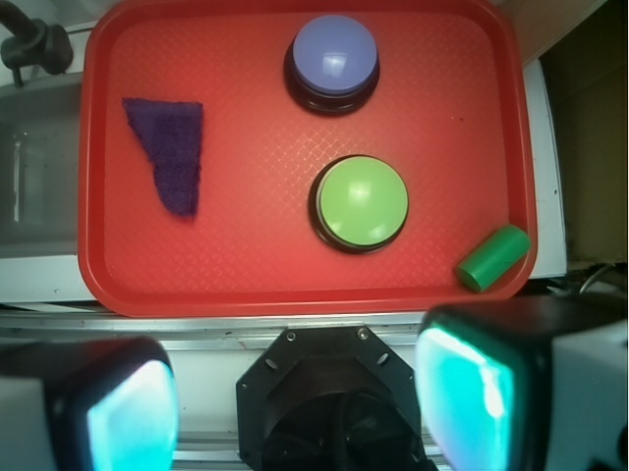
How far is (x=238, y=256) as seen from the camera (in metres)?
0.29

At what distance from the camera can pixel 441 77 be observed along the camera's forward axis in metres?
0.30

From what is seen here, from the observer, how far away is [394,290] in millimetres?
290

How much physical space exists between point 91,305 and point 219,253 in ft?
0.42

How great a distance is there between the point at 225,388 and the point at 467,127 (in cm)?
32.9

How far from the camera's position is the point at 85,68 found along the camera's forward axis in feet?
0.93

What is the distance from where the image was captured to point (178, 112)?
11.24 inches

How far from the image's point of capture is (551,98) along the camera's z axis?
31.2cm

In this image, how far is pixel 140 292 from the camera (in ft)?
0.93

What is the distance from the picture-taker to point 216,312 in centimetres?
27.7

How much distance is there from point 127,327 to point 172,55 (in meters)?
0.26

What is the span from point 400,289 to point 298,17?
27.7 cm

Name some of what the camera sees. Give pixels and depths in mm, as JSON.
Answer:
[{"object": "green cylinder", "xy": [491, 257], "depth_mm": 278}, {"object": "dark purple-blue terry cloth", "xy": [169, 149], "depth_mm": 285}, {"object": "light green button", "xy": [363, 203], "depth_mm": 262}]

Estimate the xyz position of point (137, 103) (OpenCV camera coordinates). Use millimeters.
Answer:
(-147, -124, 286)

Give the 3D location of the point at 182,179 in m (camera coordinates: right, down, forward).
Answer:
(-0.103, -0.054, 0.285)
